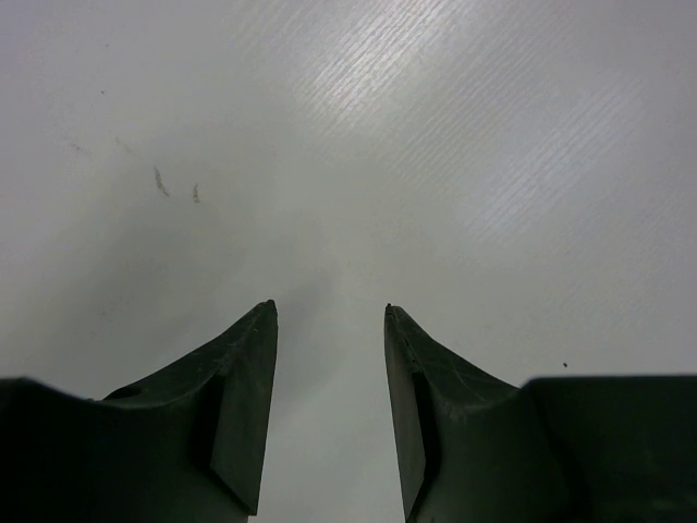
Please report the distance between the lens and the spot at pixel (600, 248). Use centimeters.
It's 24.6 centimeters away.
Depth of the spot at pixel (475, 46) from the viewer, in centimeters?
20.3 centimeters, roughly.
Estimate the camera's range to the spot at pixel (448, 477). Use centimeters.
Estimated at 6.4 centimeters.
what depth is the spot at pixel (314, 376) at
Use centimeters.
It's about 23.9 centimeters away.
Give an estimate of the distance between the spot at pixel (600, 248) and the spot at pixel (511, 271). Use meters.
Approximately 0.056 meters.
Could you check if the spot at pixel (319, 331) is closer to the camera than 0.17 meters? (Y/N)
N
